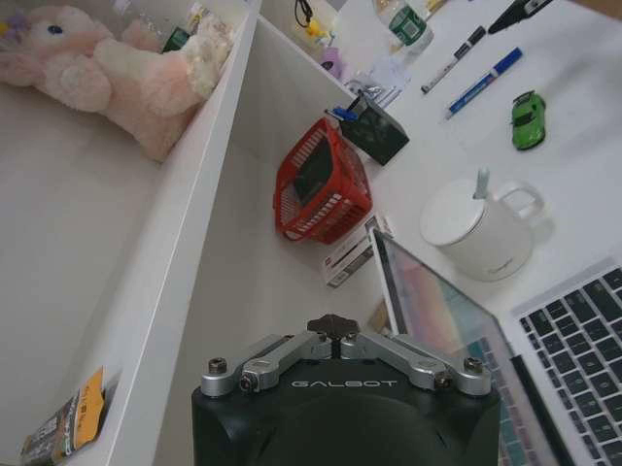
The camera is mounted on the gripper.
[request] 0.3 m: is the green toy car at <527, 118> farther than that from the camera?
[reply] Yes.
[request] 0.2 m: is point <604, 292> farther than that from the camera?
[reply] Yes.
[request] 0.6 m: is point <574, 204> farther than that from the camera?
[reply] No.
